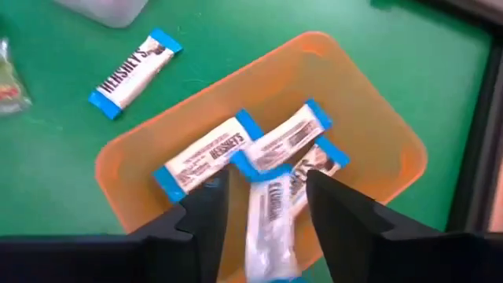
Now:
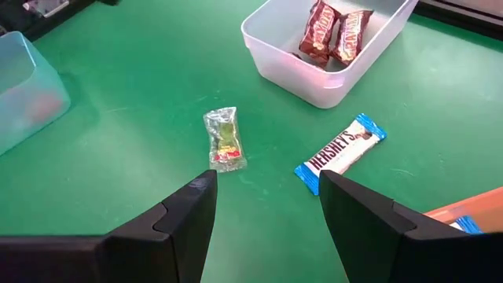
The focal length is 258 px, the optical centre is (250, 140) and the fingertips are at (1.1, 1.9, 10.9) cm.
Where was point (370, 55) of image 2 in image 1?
out of view
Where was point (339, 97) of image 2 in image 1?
[133, 14]
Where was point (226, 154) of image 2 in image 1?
[2, 94]
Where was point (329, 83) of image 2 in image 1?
out of view
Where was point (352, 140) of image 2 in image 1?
[144, 57]
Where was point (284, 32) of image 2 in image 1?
out of view
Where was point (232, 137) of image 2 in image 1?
[5, 76]
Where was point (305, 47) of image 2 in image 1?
out of view
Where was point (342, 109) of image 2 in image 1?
[137, 26]
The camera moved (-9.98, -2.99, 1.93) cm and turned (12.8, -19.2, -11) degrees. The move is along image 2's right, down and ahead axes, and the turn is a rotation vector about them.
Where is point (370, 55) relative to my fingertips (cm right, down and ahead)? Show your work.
In image 1: out of view, so can't triangulate
Depth ≈ 25.7 cm
Right of the camera ≈ 12.1 cm
Down from the camera ≈ -8.6 cm
Offset = (right, down, depth) - fingertips = (12.1, -8.6, 25.7) - (1.1, 1.9, 10.9) = (11.0, -10.5, 14.8) cm
Is that point where the fingertips would close? no
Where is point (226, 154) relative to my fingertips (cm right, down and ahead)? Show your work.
In image 1: (2, 94)
Lens distortion: small
Without the rotation = (2, 94) rotated by (-12.8, 19.2, 11) degrees = (140, 127)
Shift in x = 140 - 226 = -86 px
Pixels from centre = 140 - 250 = -110 px
Depth = (focal length × move right - pixels from centre × move ahead) / shift = (258 × (-9.98) - (-110) × 1.93) / (-86) = (-2574.84 - (-212.3)) / (-86) = -2362.54 / (-86) = 27.5 cm
Right of the camera = (x - centre x) × depth / focal length = (226 - 250) × 27.5 / 258 = -2.6 cm
Down from the camera = (y - centre y) × depth / focal length = (154 - 140) × 27.5 / 258 = 1.5 cm
Offset = (right, down, depth) - fingertips = (-2.6, 1.5, 27.5) - (1.1, 1.9, 10.9) = (-3.7, -0.4, 16.6) cm
Is that point where the fingertips would close? no
